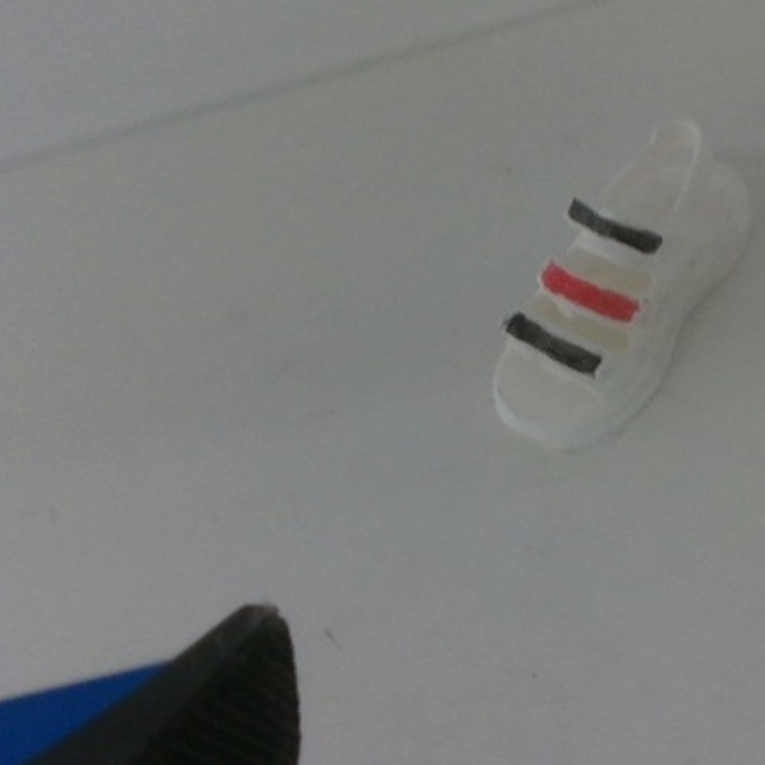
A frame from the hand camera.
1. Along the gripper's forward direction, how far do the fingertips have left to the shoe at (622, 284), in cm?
I'd say 24.1 cm.
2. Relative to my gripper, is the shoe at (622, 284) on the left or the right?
The shoe at (622, 284)? right.
